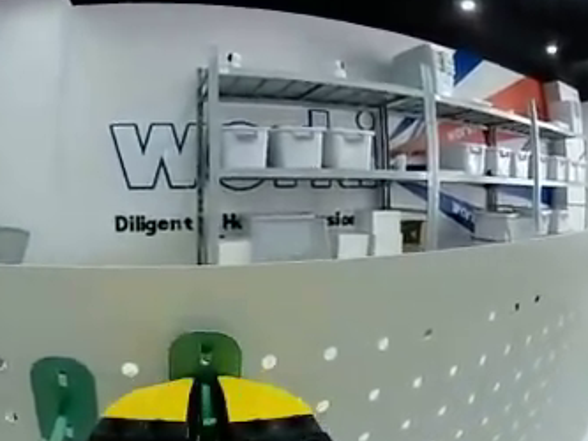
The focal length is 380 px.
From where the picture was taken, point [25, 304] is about 0.10 m away.
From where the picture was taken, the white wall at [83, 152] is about 2.16 m away.
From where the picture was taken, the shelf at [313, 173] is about 2.15 m away.
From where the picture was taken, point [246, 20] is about 2.53 m away.
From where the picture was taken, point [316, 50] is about 2.76 m away.
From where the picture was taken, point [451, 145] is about 2.82 m away.
